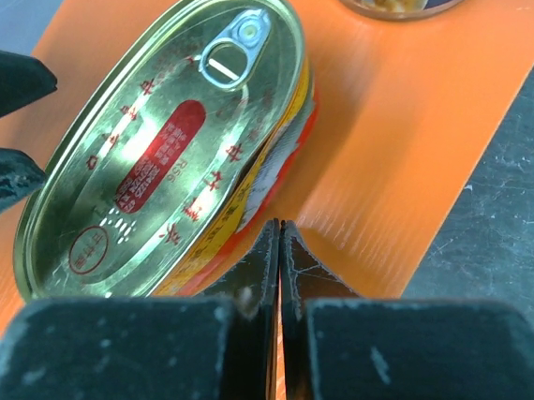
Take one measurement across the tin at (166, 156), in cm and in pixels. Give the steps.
Physical size ≈ 7.9 cm
Opposite edges: (86, 103), (256, 216)
Apparent size = √((256 - 86)² + (216 - 103)²) = 204 px
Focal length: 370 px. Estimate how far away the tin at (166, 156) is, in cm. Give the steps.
Depth = focal length · physical size / apparent size = 370 · 7.9 / 204 = 14.3 cm
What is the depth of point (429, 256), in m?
0.47
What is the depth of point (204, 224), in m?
0.12
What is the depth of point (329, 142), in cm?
16.4
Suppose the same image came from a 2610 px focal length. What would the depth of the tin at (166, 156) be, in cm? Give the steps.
Depth = focal length · physical size / apparent size = 2610 · 7.9 / 204 = 101.1 cm
